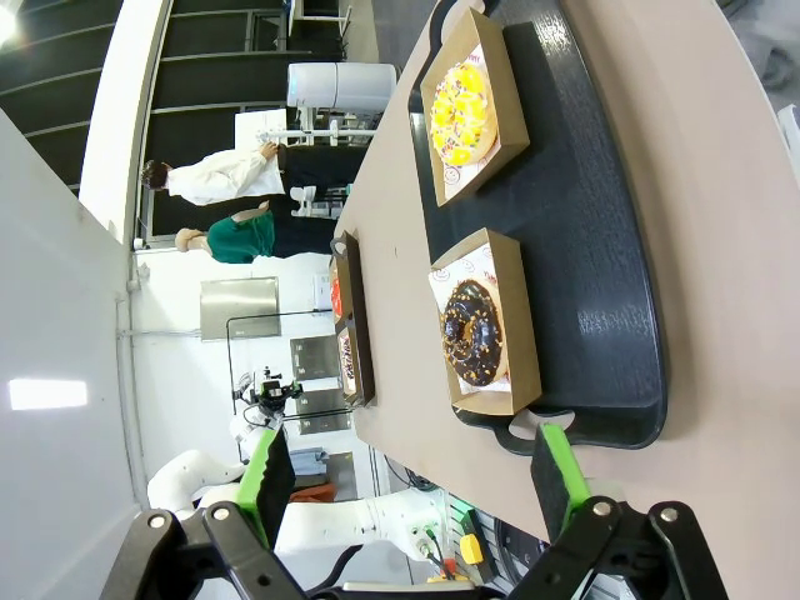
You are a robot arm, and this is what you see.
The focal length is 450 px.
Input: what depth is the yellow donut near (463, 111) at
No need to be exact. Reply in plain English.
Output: 35 cm.
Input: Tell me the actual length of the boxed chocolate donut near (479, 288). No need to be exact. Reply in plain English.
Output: Roughly 15 cm at its longest.
